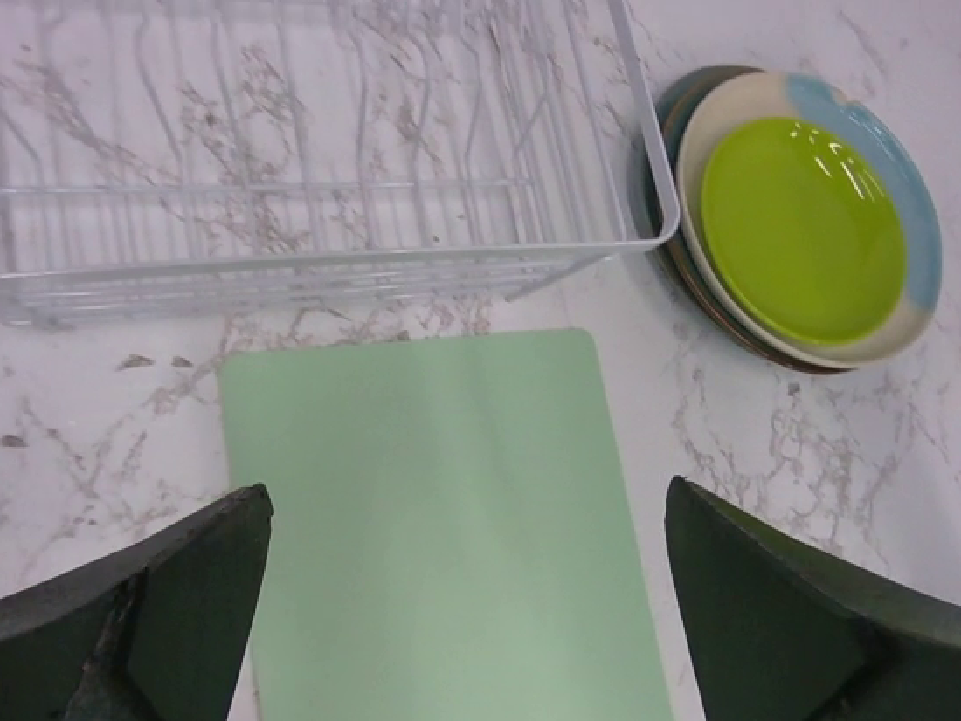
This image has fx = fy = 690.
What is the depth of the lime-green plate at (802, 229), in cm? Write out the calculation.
Actual span: about 15.4 cm
Edges: (749, 124), (856, 340)
Apparent span = sqrt((856 - 749)^2 + (340 - 124)^2) = 241 px
Distance = focal length * actual span / apparent span = 690 * 15.4 / 241 = 44.1 cm
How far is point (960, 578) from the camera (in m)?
0.491
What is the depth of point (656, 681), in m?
0.389
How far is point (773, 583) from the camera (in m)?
0.095
